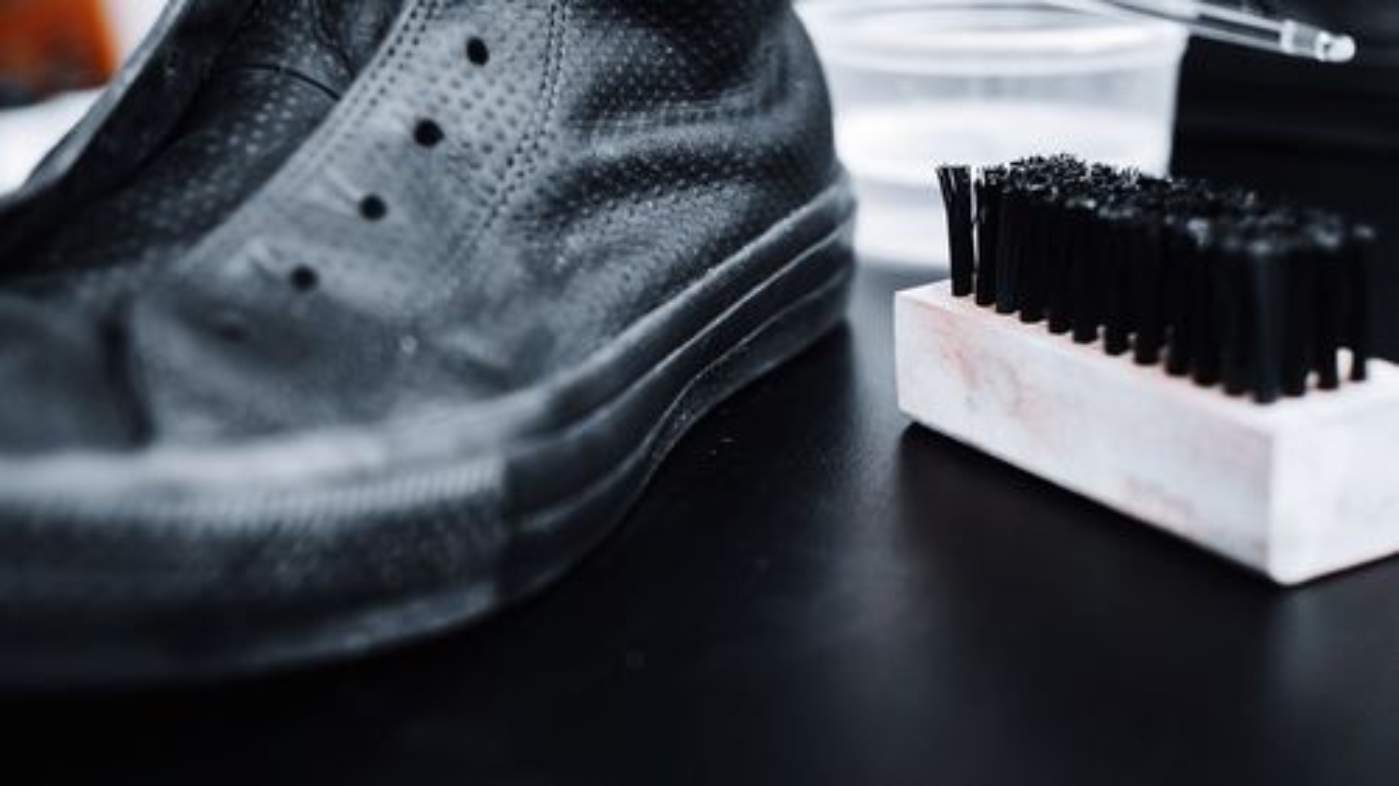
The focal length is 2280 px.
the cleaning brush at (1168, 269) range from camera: 409 mm.
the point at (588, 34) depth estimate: 450 mm.
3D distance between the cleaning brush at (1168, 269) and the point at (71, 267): 192 mm.
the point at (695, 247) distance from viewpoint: 465 mm.
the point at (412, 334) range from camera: 390 mm.
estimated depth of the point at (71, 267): 390 mm.
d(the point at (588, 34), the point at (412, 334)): 89 mm.
